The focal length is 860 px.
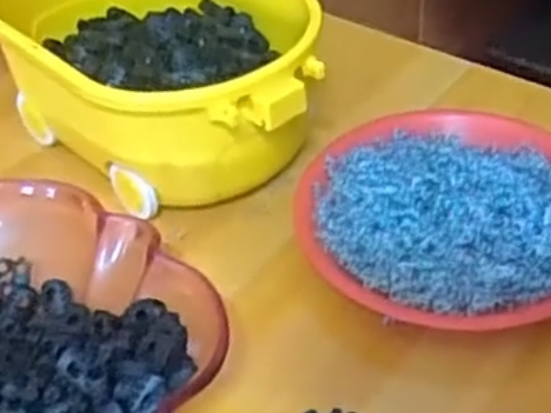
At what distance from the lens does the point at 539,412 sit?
1.549 feet

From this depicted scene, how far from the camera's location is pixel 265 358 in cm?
49.4

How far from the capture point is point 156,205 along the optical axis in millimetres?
554

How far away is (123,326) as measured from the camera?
0.45m

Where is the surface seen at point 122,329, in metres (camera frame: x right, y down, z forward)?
(-0.076, 0.063, 0.449)

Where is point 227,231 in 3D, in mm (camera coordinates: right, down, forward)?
(-29, 16, 559)

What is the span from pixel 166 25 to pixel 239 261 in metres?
0.17

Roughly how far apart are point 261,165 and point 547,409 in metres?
0.23

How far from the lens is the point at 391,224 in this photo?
1.676ft

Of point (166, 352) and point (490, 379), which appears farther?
point (490, 379)

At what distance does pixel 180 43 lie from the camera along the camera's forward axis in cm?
57.8

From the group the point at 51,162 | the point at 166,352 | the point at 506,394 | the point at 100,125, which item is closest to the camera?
the point at 166,352

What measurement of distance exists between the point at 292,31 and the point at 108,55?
12.5 cm

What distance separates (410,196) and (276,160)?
0.304ft

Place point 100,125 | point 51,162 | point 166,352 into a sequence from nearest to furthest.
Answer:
point 166,352
point 100,125
point 51,162

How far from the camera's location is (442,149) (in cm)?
55.9

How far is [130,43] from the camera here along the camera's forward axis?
0.59 meters

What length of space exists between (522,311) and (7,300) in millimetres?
283

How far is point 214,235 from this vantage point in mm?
555

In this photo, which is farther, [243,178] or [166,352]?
[243,178]

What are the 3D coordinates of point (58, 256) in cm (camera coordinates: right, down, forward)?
(-12.4, 2.9, 52.2)

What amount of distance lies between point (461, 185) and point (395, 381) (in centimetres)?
13.2

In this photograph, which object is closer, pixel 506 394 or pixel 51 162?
pixel 506 394
